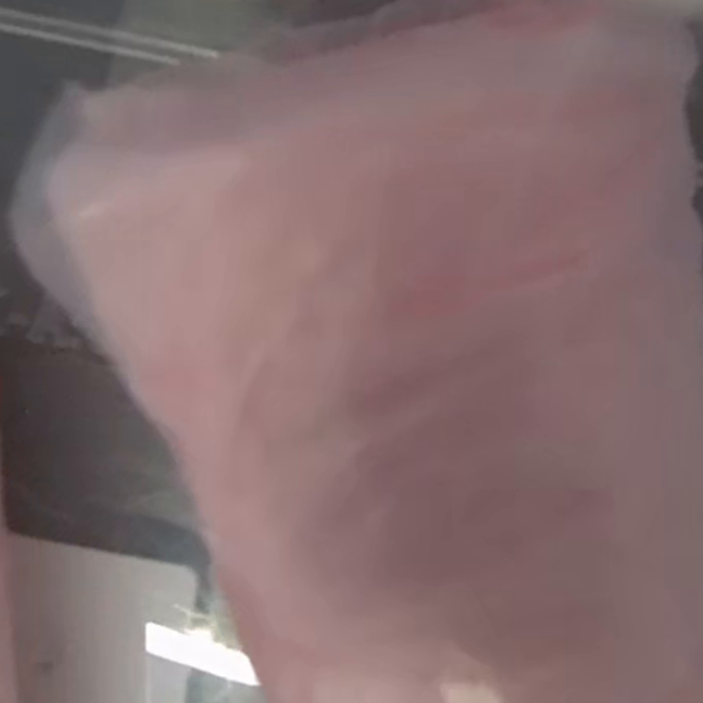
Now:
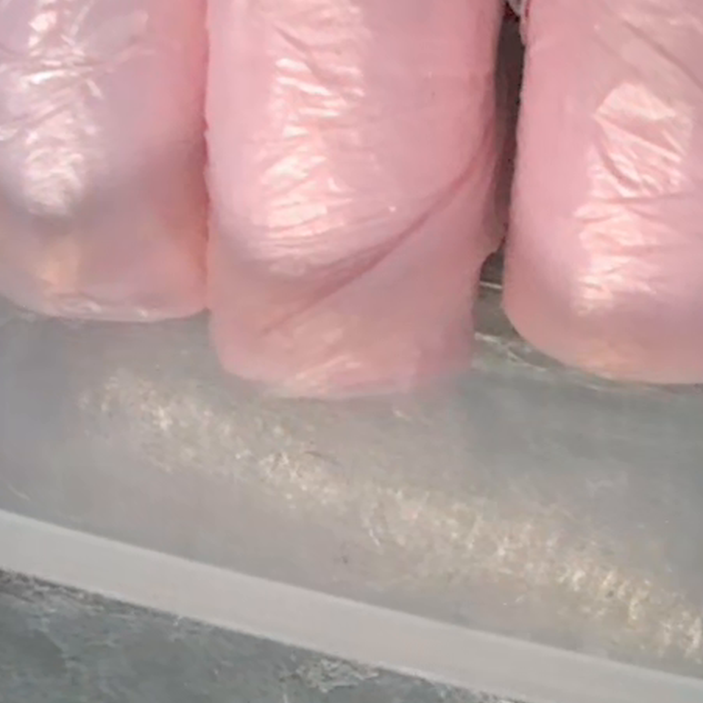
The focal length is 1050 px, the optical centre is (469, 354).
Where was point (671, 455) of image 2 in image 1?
out of view
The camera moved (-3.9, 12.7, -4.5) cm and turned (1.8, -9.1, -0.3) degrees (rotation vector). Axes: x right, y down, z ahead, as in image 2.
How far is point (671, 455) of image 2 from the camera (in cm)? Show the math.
Match in image 1: out of view, so can't triangulate
Estimated depth ≈ 22.5 cm
